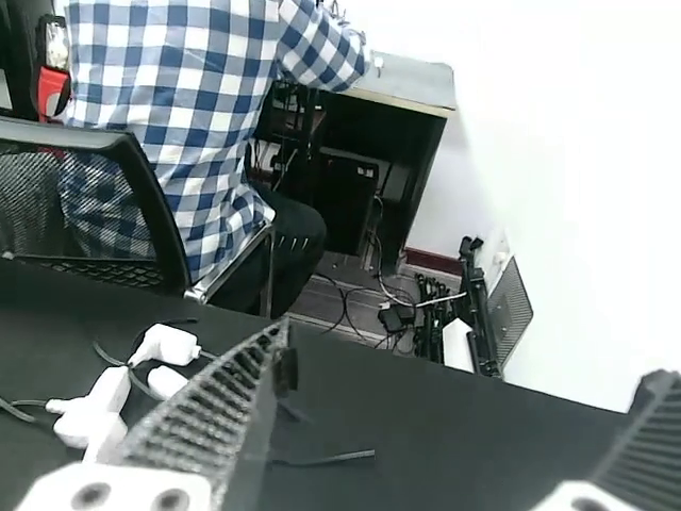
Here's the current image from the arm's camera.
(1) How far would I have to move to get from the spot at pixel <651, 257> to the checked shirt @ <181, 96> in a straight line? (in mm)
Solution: I'd say 716 mm.
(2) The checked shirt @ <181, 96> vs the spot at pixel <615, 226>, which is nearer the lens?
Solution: the checked shirt @ <181, 96>
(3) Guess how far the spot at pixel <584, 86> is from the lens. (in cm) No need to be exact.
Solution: Around 107 cm.
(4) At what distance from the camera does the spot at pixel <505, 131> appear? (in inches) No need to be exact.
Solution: Its depth is about 57 in.
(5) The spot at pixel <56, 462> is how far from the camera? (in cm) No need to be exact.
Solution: Approximately 40 cm.
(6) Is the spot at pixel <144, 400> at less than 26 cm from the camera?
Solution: no
